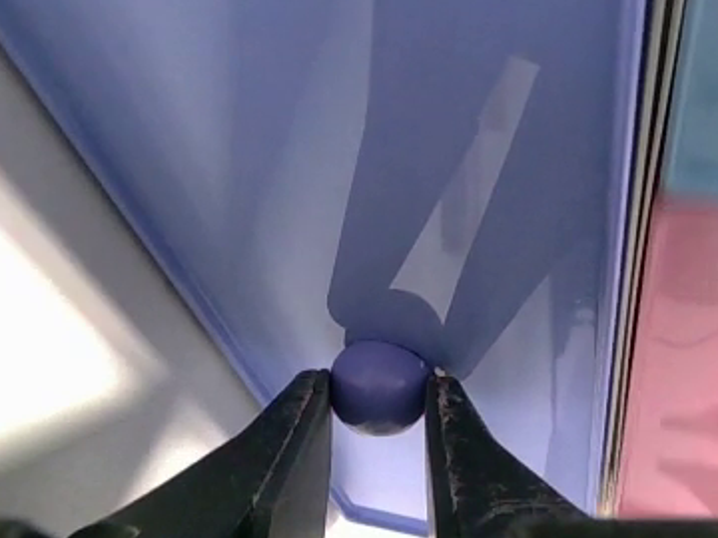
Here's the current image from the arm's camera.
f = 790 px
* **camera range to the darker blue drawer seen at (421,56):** 0.090 metres
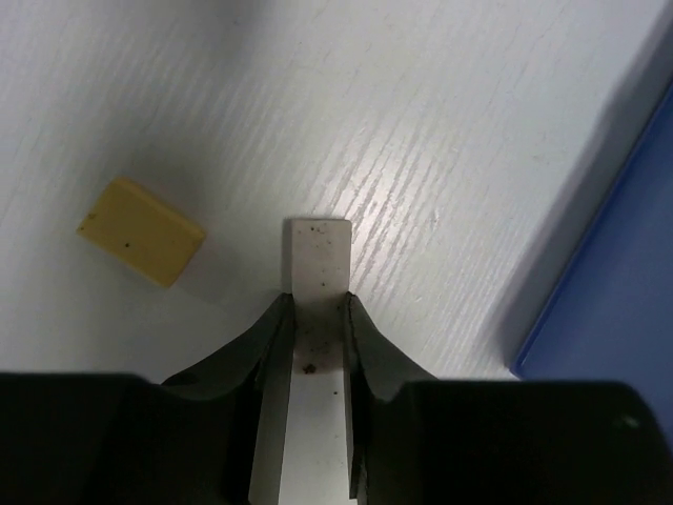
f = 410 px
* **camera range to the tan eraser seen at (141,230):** 0.128 metres
